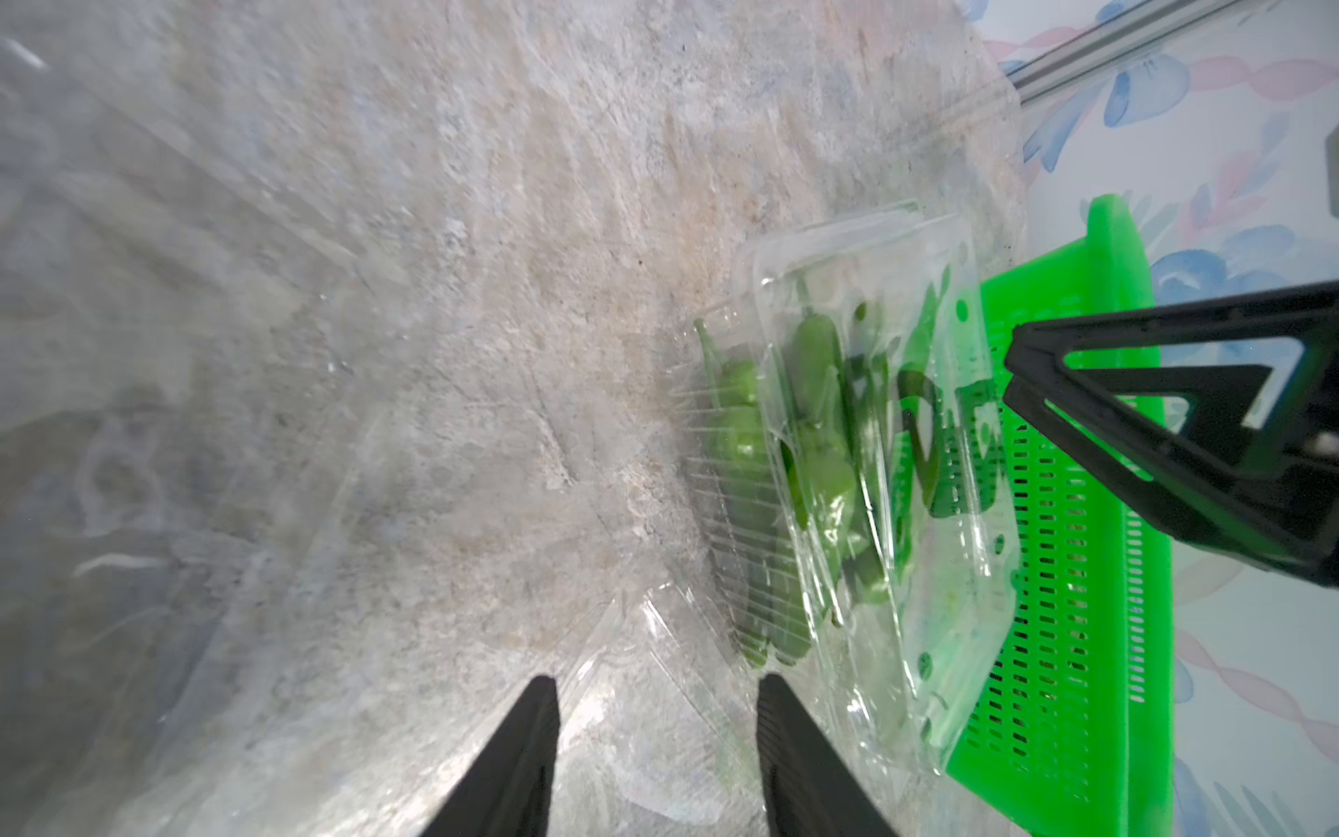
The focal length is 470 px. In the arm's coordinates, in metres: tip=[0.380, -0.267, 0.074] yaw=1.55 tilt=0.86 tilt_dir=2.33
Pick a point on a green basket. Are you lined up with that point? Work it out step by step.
Green basket: pixel (1062, 754)
Spot straight below the gripper: (536, 621)
Error right in the image ~ 0.250 m
Error up in the image ~ -0.091 m
Image right, in the arm's axes = (cos(yaw), sin(yaw)) = (cos(1.55), sin(1.55)) = (0.021, 1.000)
Image up, in the arm's axes = (-sin(yaw), cos(yaw)) = (-1.000, 0.021)
Move = error right * image right + error up * image up = 0.250 * (0.021, 1.000) + (-0.091) * (-1.000, 0.021) = (0.096, 0.248) m
New position = tip + move = (0.380, -0.267) + (0.096, 0.248) = (0.476, -0.019) m
Distance to move = sqrt(0.096**2 + 0.248**2) = 0.266 m
Lined up (within 0.02 m)? 0.266 >= 0.02, so no
